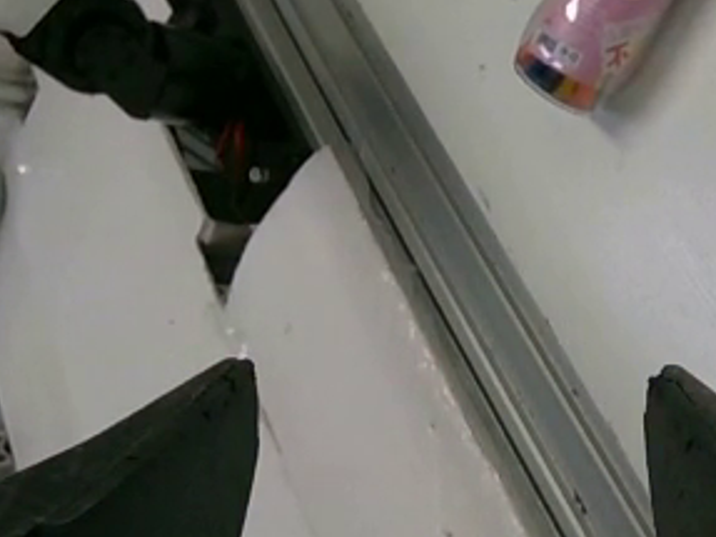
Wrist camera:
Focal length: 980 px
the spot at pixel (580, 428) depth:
43.6 cm
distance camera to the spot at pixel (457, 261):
50.4 cm
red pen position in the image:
No red pen in view
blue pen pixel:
Not visible
